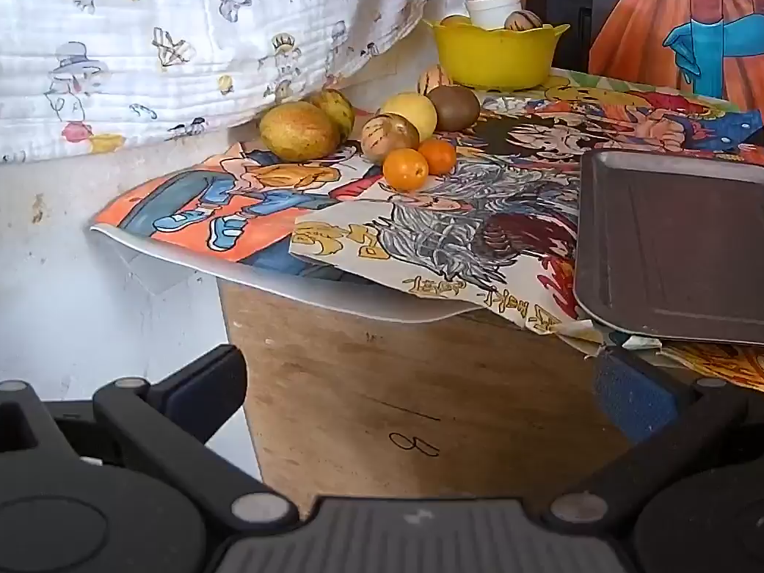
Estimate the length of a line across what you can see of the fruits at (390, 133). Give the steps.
Physical size: about 5.0 cm
Edges: (361, 146), (413, 124)
Size in the image = sqrt((413 - 361)^2 + (146 - 124)^2) = 56 px
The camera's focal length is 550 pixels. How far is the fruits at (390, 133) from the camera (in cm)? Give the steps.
Distance = focal length * physical size / size in the image = 550 * 5.0 / 56 = 49.1 cm
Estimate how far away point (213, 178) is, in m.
0.41
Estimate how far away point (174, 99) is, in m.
0.36
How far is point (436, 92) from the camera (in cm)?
56.5
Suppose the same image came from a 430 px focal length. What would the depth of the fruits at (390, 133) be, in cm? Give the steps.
Distance = focal length * physical size / size in the image = 430 * 5.0 / 56 = 38.4 cm
